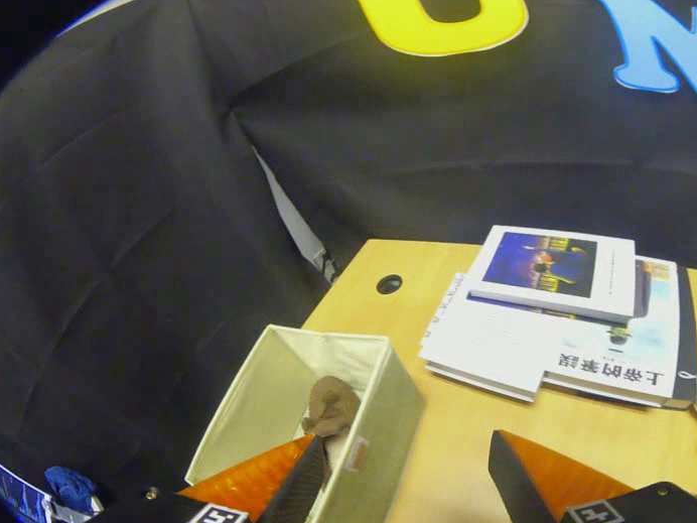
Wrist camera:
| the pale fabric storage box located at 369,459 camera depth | 280 millimetres. |
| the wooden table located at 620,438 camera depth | 237 millimetres. |
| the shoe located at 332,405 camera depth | 410 millimetres. |
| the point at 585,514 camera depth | 43 millimetres. |
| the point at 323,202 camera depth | 943 millimetres. |
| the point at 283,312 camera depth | 1096 millimetres. |
